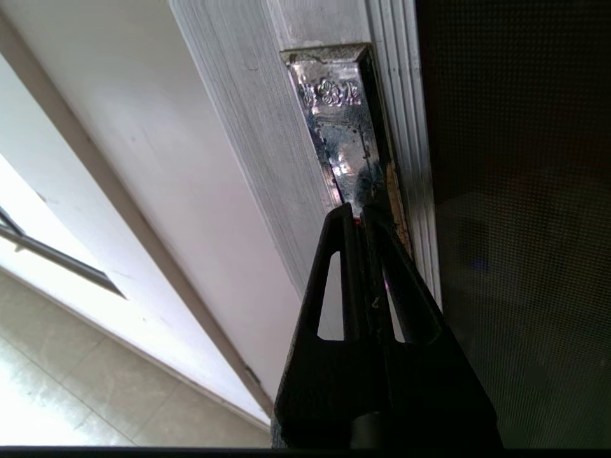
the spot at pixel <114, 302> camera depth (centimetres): 154.3
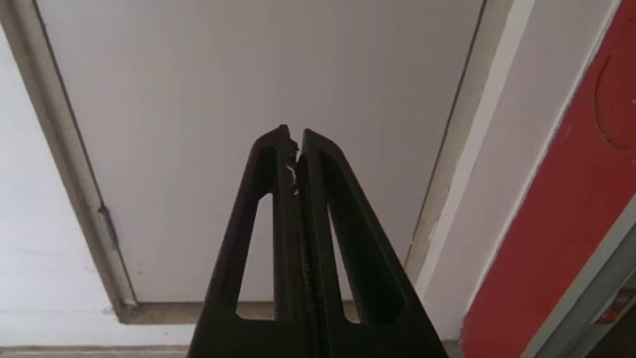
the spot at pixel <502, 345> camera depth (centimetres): 95.1
